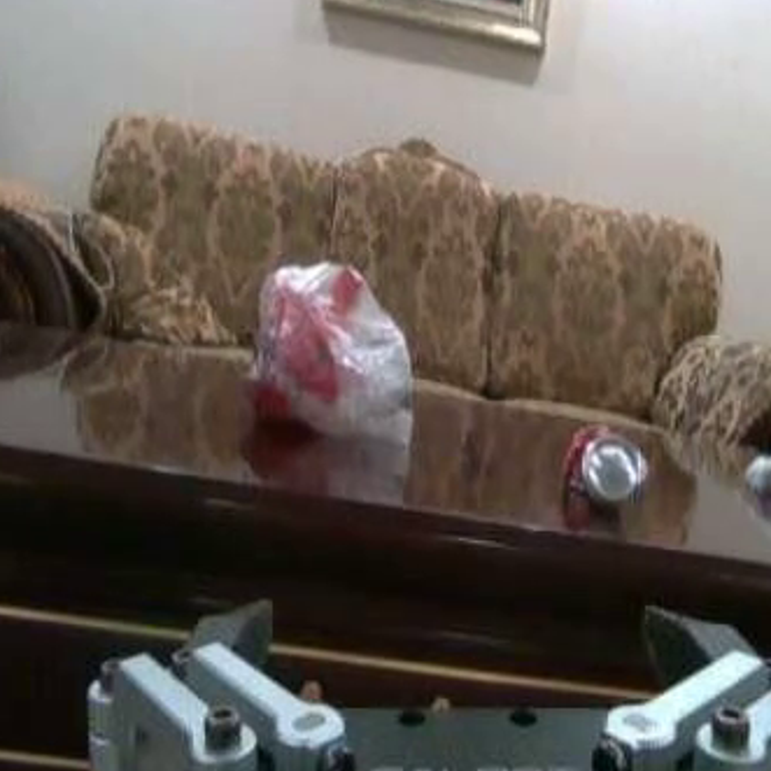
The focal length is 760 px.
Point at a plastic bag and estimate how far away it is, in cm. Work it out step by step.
Pixel: (334, 369)
Edge pixels: (257, 352), (408, 352)
Size in pixels = 408 − 257 = 151 px
Physical size ≈ 16.4 cm
Distance = focal length × physical size ÷ size in pixels = 760 × 16.4 ÷ 151 = 82.5 cm
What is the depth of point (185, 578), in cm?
62.8
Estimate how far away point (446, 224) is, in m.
2.464
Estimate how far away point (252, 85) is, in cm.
268.6
